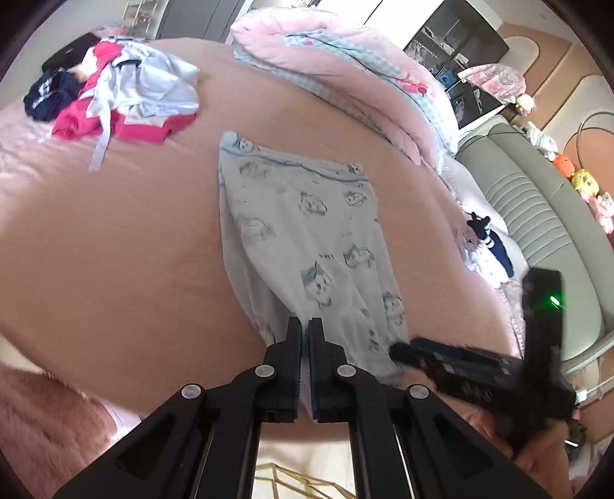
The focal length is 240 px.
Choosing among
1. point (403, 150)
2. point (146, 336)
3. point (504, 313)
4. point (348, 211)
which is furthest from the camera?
point (403, 150)

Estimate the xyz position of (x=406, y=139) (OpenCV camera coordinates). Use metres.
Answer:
(0.365, -0.435, 0.721)

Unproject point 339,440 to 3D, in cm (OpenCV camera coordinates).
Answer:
(3.0, 15.7, 16.2)

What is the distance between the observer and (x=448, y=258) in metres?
0.447

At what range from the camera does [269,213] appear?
24.0 centimetres

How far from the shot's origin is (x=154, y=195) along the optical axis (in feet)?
0.671

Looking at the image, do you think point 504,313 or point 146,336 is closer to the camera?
point 146,336

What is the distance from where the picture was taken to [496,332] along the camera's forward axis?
1.322 feet

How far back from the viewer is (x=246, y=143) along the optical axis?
11.91 inches

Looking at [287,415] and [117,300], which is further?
[117,300]

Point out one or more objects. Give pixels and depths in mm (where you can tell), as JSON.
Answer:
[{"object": "grey padded headboard", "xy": [537, 214]}, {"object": "rolled pink quilt", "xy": [345, 69], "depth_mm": 576}]

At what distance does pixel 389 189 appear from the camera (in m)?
0.480

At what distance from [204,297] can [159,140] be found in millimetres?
229

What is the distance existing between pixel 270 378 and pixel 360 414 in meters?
0.032

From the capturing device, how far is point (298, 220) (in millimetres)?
252

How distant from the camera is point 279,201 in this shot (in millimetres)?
262

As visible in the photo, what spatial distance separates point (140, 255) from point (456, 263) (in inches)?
22.01

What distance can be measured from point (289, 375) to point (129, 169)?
0.898 feet
